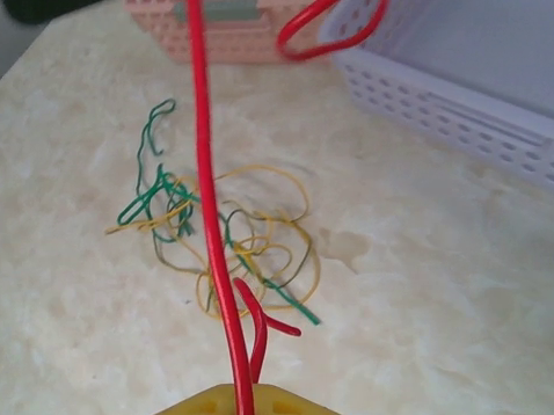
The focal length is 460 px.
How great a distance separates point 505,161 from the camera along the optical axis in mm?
313

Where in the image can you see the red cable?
[205, 165]

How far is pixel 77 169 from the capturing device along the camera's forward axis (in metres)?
0.459

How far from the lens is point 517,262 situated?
300 millimetres

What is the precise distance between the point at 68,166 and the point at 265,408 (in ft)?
1.477

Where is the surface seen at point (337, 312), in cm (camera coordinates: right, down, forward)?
(4.2, 7.3, 31.7)

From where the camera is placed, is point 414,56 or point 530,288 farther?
point 414,56

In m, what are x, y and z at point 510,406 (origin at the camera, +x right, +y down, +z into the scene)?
(0.135, 0.115, 0.264)

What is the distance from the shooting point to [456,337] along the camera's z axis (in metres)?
0.289

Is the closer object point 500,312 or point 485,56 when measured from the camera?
point 500,312

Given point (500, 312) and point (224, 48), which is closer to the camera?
point (500, 312)

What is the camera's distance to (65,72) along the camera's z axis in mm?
542

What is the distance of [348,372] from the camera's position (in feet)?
0.974

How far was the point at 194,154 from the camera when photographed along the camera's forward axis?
1.381ft

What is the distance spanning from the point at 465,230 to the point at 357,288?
82 mm

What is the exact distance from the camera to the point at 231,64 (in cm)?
45.9

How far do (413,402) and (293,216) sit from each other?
6.20 inches

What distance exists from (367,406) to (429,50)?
0.934ft
